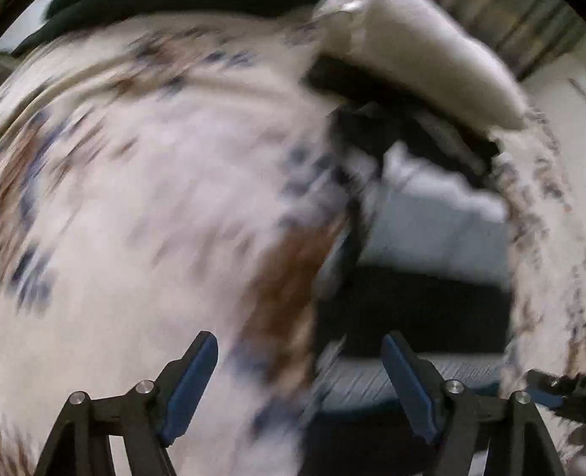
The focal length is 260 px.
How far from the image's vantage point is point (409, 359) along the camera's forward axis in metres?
0.081

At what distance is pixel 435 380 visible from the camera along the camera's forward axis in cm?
6.7

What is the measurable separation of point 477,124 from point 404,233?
19.1 centimetres

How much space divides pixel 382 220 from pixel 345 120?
0.115 metres

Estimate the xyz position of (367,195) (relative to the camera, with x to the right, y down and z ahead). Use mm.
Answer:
(61, -36, 208)

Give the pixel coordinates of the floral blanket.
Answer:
[136,213]

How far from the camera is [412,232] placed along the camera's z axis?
203 mm

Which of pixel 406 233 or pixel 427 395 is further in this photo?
pixel 406 233

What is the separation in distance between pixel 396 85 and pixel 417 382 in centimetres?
29.1

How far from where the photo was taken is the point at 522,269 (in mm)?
249

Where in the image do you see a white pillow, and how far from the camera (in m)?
(428,68), 0.195 m

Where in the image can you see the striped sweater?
(420, 314)

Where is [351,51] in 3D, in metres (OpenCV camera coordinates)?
(0.064, -0.215, 0.234)

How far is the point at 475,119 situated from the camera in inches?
8.93

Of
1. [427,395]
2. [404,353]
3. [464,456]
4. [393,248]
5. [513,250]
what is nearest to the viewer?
[464,456]

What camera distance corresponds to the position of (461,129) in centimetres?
25.5

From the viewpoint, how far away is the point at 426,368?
0.074 m

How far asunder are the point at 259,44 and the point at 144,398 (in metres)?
0.375

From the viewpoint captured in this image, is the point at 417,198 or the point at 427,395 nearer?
the point at 427,395

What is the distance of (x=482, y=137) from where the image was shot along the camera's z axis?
0.250 metres
